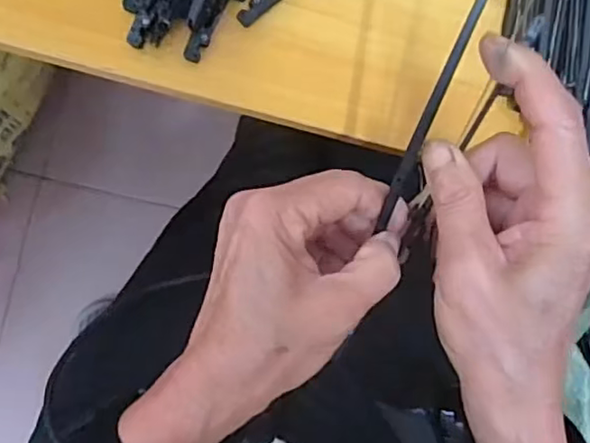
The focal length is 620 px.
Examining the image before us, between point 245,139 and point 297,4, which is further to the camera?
point 245,139

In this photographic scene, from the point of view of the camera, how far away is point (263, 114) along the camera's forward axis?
0.312m

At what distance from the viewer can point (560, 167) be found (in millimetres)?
216

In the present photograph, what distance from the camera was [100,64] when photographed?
0.970ft

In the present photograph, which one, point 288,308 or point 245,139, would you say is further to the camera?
point 245,139

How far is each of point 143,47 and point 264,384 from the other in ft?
0.564

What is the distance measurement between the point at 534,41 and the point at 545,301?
0.173 meters

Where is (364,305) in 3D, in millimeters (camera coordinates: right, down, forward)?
(27, 33, 242)

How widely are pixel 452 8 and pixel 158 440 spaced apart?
0.255m

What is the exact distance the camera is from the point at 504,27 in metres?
0.336

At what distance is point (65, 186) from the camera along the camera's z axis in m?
0.796

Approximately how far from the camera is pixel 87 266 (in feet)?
2.691

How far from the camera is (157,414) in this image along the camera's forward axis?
0.245 metres

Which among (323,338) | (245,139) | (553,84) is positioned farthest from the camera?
(245,139)

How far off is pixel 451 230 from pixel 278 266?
0.224 ft

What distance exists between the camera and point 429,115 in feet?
0.805

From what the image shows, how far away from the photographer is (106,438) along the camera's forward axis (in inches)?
9.81

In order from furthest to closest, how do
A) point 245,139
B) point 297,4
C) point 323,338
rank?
point 245,139, point 297,4, point 323,338

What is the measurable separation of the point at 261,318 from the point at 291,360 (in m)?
0.020

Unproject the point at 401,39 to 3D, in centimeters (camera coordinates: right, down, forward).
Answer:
(5.6, -9.6, 32.5)

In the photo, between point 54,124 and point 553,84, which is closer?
point 553,84

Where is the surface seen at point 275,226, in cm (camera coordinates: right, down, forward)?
(-0.8, 0.2, 23.8)
